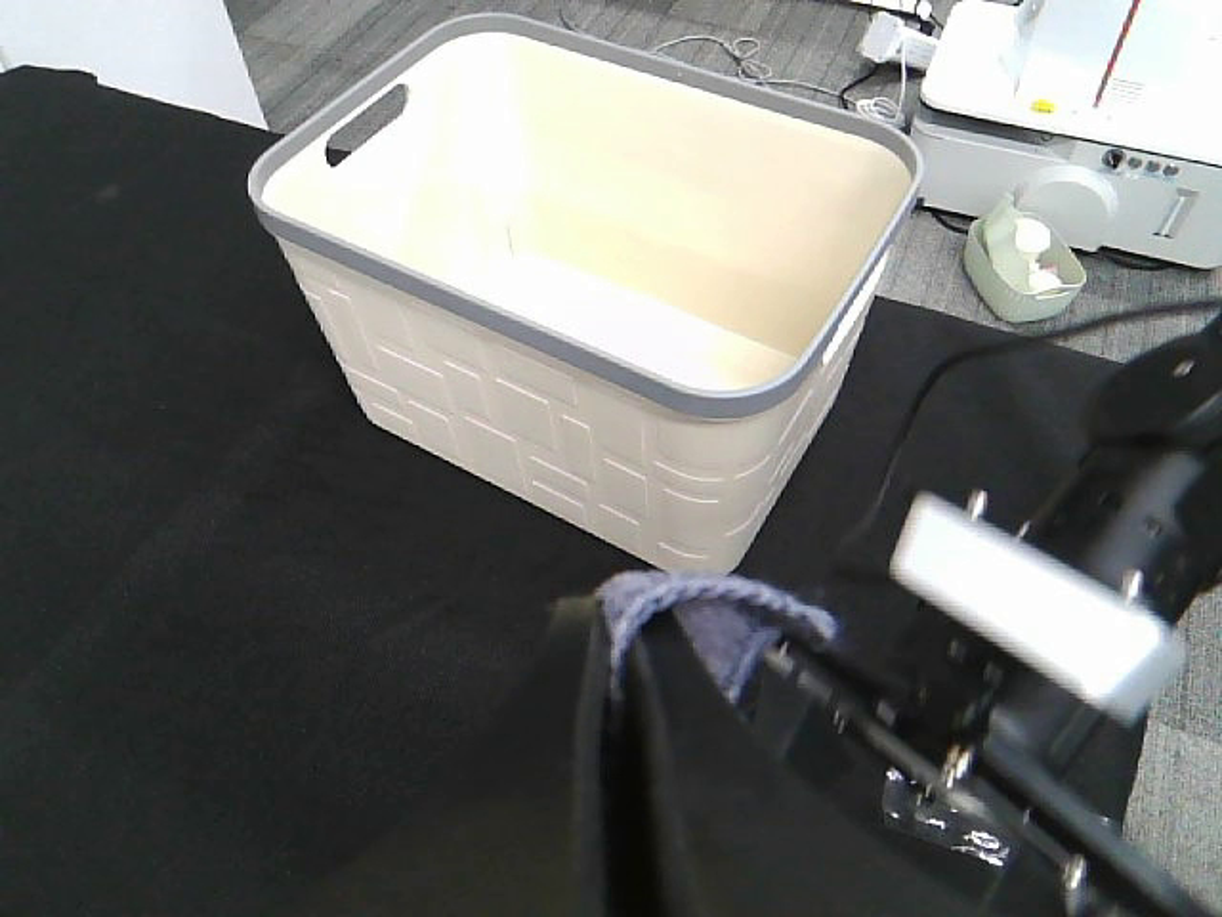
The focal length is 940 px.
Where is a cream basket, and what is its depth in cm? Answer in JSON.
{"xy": [575, 381], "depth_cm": 51.3}
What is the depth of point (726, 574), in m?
0.62
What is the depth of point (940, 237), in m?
1.94
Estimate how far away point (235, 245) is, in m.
0.84
